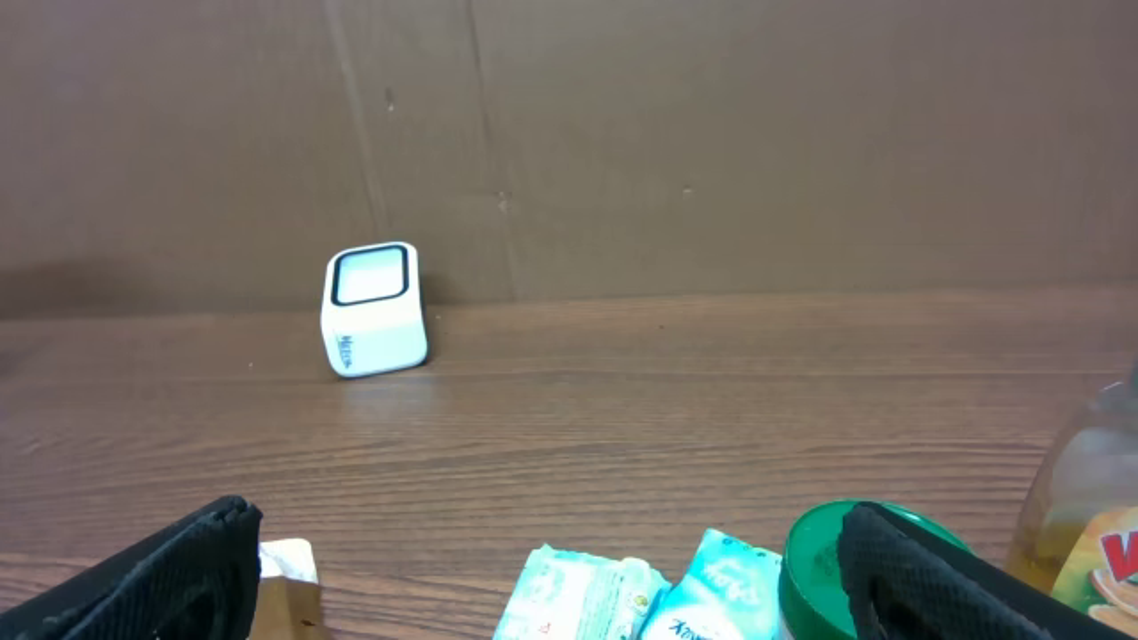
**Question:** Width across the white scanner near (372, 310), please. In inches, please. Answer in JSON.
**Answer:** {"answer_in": 3.5}

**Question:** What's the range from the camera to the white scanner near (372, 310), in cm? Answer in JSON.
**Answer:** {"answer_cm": 51.8}

